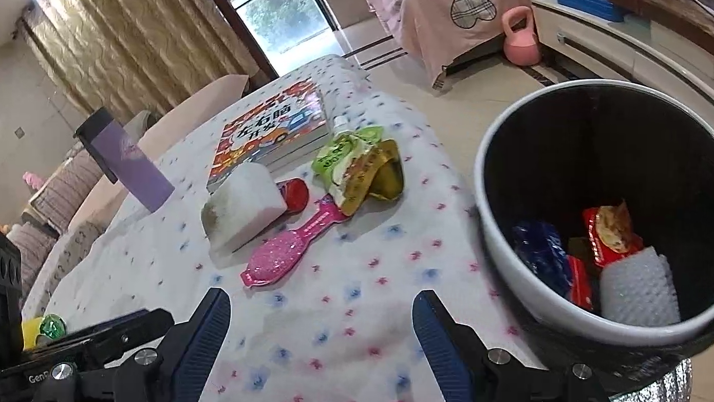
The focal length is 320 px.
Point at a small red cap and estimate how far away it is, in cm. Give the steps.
Pixel: (294, 194)
Endpoints: (290, 179), (300, 212)
Apparent span = sqrt((300 - 290)^2 + (212 - 179)^2) = 34 px
Physical span ≈ 3.1 cm
Distance from the camera = focal length * physical span / apparent span = 320 * 3.1 / 34 = 29.2 cm
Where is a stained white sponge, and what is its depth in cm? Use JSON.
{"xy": [245, 201], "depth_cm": 26.0}
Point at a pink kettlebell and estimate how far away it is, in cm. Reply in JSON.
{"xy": [522, 37], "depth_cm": 97.9}
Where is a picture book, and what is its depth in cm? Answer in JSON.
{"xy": [268, 137], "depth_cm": 37.3}
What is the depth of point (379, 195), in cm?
22.8
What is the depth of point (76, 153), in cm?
207.5
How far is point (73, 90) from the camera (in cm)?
203.9
